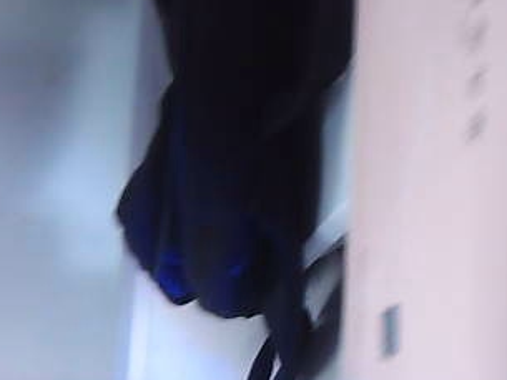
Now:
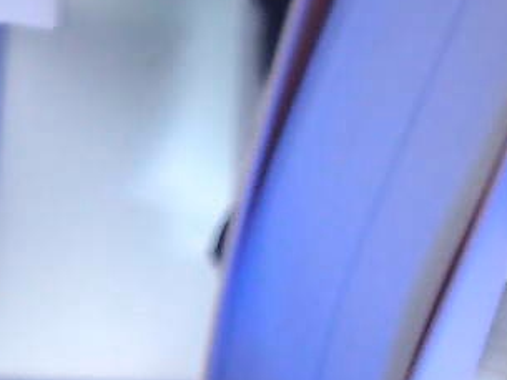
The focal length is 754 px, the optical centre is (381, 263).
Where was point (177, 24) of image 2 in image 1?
[73, 50]
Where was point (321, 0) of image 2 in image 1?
moved
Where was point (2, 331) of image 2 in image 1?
out of view
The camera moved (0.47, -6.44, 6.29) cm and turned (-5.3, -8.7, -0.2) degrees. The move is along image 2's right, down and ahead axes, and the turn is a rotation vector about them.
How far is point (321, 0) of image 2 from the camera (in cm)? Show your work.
In image 1: it moved, so can't triangulate
Estimated depth ≈ 8.1 cm
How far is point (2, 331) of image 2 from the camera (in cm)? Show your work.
In image 1: out of view, so can't triangulate
Estimated depth ≈ 74.5 cm
